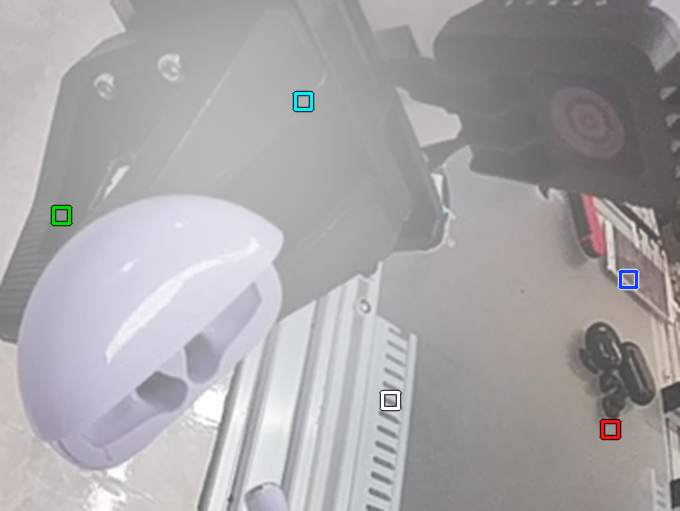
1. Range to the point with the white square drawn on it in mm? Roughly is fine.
463 millimetres from the camera.
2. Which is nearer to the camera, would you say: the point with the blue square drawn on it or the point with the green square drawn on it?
Pretty sure it's the point with the green square drawn on it.
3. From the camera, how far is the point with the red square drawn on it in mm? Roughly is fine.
It's about 634 millimetres away.
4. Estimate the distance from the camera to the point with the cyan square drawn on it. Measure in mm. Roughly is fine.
It's about 137 millimetres away.
